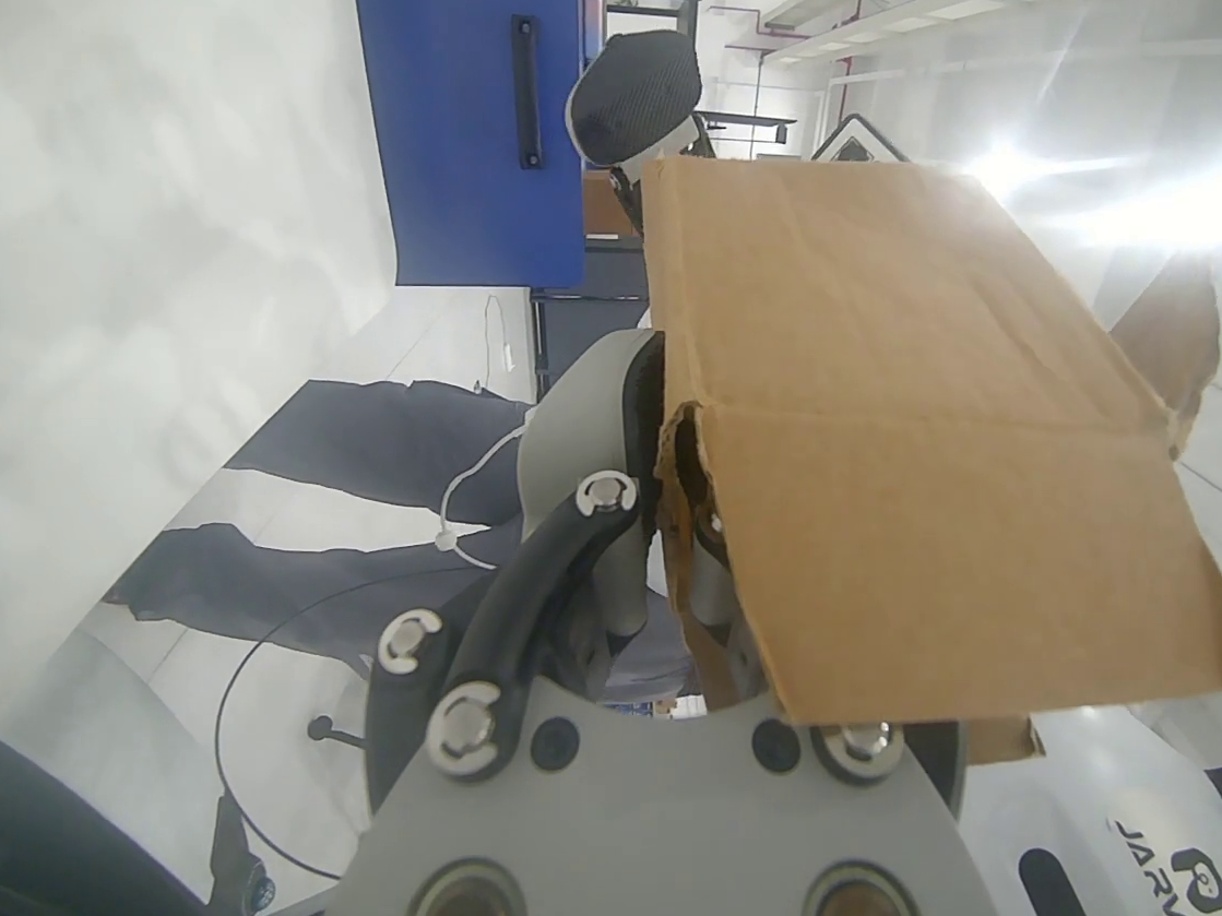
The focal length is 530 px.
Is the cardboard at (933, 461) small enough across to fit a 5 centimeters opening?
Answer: Nope
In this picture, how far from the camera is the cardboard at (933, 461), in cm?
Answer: 7.7
